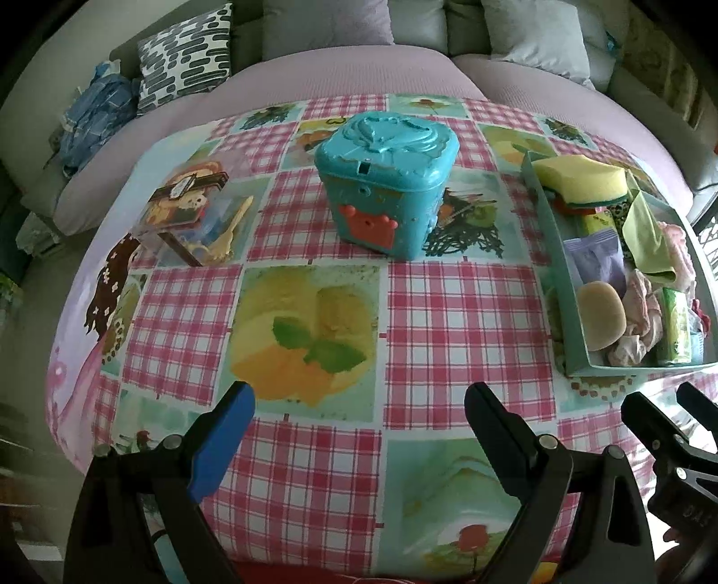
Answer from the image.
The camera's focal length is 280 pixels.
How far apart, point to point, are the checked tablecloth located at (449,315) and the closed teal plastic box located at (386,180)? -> 101 mm
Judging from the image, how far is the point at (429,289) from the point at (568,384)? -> 131 mm
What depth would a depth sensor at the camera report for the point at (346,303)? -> 198 mm
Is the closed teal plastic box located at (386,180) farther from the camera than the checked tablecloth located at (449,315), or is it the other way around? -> the checked tablecloth
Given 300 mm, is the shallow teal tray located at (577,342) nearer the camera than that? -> yes
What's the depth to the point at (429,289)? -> 196 mm
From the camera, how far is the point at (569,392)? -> 149 mm
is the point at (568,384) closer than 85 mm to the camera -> no
